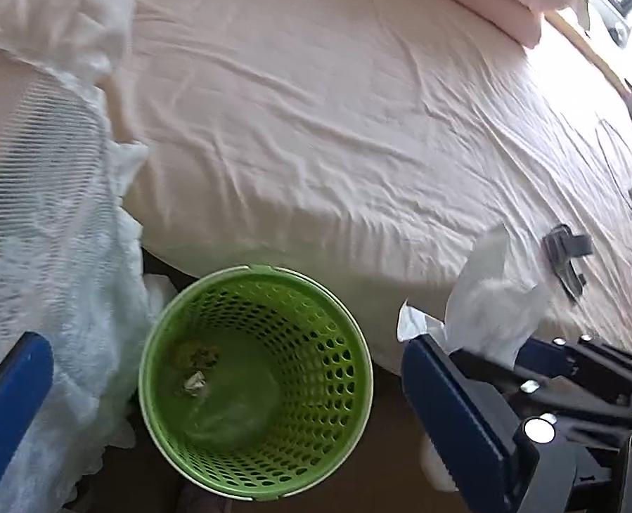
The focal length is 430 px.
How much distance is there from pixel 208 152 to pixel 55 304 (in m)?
0.38

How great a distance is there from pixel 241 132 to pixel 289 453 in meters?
0.44

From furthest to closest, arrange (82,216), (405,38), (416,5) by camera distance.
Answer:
(416,5) > (405,38) > (82,216)

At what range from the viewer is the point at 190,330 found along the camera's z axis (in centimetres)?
62.4

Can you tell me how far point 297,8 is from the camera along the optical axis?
732mm

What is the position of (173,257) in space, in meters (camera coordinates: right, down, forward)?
(-0.189, 0.002, 0.555)

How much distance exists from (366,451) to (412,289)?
2.036ft

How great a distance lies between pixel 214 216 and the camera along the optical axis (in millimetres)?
540

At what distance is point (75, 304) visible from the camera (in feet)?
0.81

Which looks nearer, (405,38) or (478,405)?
(478,405)

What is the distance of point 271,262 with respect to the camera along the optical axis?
565 mm

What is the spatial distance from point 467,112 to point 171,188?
62.4 centimetres

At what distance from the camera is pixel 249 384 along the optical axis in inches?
26.04

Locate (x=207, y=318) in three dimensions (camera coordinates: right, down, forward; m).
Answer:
(-0.155, 0.092, 0.613)

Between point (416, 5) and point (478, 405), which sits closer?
point (478, 405)

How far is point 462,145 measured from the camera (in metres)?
0.77

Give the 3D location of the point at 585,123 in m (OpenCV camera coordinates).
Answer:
(0.864, -0.379, 1.115)

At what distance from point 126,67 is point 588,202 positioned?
106.4cm

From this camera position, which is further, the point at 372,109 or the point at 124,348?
the point at 372,109

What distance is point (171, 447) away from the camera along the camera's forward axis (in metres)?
0.41

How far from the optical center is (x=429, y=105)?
77.6cm

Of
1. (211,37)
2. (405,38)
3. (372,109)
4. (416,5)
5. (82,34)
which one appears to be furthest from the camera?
(416,5)

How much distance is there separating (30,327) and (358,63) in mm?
717
